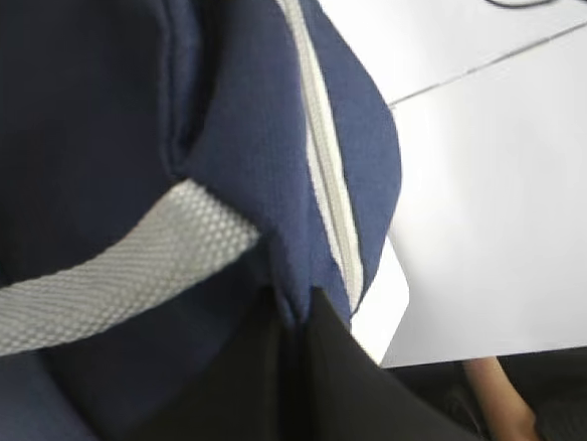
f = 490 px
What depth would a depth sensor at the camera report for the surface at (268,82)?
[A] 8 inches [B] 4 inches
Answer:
B
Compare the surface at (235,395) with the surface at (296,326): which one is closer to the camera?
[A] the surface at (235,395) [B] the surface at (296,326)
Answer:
A
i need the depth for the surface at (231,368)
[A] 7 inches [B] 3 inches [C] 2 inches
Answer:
B
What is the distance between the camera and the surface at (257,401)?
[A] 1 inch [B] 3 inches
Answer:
B
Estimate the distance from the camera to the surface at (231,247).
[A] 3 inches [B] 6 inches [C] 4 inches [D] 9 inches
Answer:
C
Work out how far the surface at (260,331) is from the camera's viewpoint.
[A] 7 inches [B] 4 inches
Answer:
B
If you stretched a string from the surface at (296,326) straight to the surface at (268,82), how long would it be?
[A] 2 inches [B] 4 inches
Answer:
A
